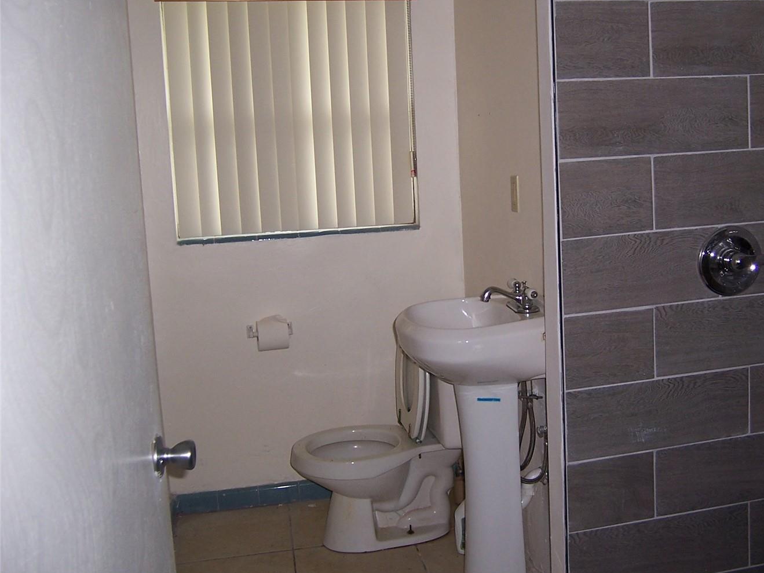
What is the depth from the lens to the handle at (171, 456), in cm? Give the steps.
Edges: (152, 456), (196, 456)
Actual size parallel to the image plane ≈ 7.1 cm
Apparent size = 196 - 152 = 44 px
Focal length ≈ 880 px
Distance = focal length · actual size / apparent size = 880 · 7.1 / 44 = 142.0 cm
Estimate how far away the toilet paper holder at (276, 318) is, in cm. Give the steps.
Edges: (246, 328), (292, 325)
Actual size parallel to the image plane ≈ 17.1 cm
Apparent size = √((292 - 246)² + (328 - 325)²) = 46 px
Distance = focal length · actual size / apparent size = 880 · 17.1 / 46 = 327.1 cm
